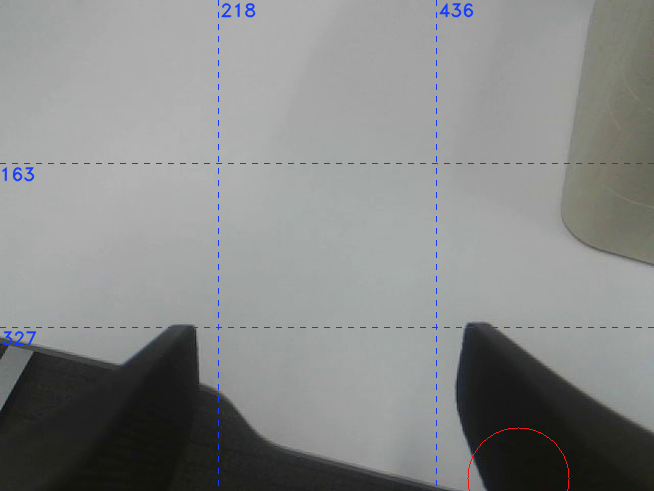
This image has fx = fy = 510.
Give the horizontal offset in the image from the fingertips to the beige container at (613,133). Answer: 16.8 cm right
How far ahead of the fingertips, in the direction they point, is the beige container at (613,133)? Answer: 19.1 cm
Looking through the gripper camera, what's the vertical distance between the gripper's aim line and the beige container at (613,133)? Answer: 1.7 cm up
